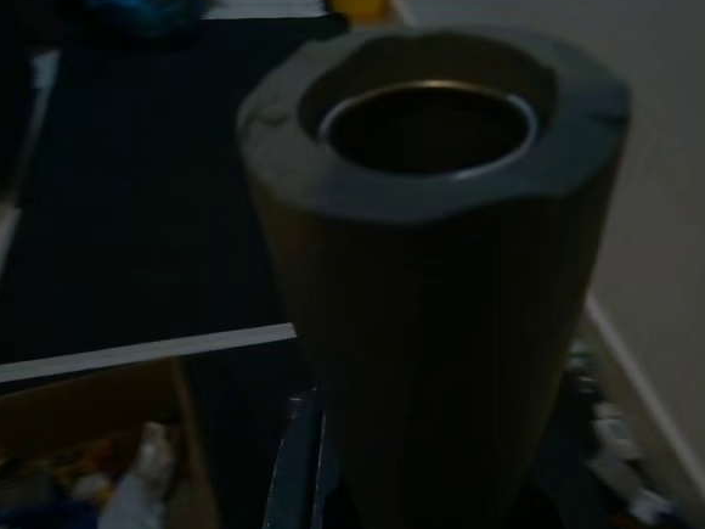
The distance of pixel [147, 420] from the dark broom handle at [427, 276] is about 82.5 centimeters.
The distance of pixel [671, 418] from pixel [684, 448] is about 4.4 centimeters.
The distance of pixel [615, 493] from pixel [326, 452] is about 88.2 centimeters.
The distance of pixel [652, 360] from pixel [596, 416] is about 14.1 centimeters.
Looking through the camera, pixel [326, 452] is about 7.0 centimeters away.
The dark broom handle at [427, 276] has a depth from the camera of 4.5 centimeters.
